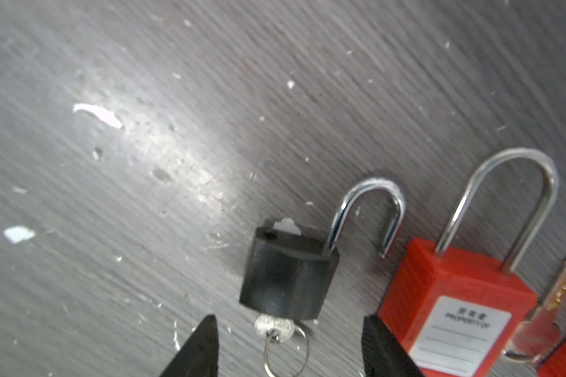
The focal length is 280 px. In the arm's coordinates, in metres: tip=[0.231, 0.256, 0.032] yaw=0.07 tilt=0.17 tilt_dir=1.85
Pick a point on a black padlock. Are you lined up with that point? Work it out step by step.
Black padlock: pixel (290, 268)
Where the gripper would land: (291, 308)
Offset right in the picture ≈ 0.000 m
Offset up in the picture ≈ 0.016 m
Picture right, in the arm's axes = (cos(yaw), sin(yaw)) = (cos(0.07), sin(0.07)) = (0.998, 0.070)
Picture up, in the arm's axes = (-sin(yaw), cos(yaw)) = (-0.070, 0.998)
Move = offset right · picture right + offset up · picture up = 0.000 · (0.998, 0.070) + 0.016 · (-0.070, 0.998) = (-0.001, 0.016) m
Goal = tip + move = (0.231, 0.256) + (-0.001, 0.016) = (0.230, 0.272) m
Length of the move = √((-0.001)² + 0.016²) = 0.016 m
Lined up (within 0.02 m)? 0.016 < 0.02, so yes
